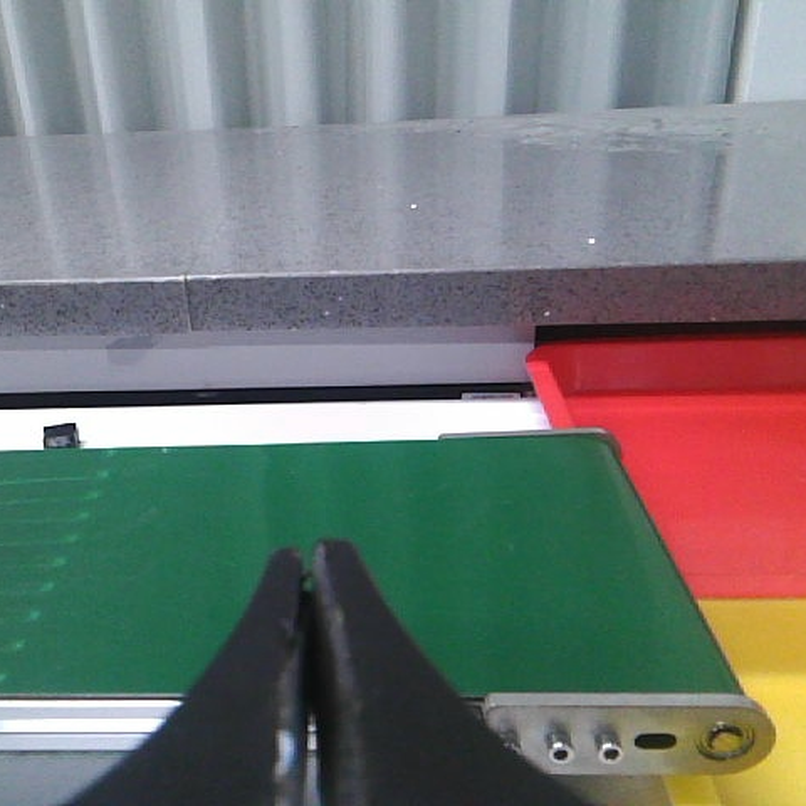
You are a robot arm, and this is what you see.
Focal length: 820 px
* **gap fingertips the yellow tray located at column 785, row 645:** 29 centimetres
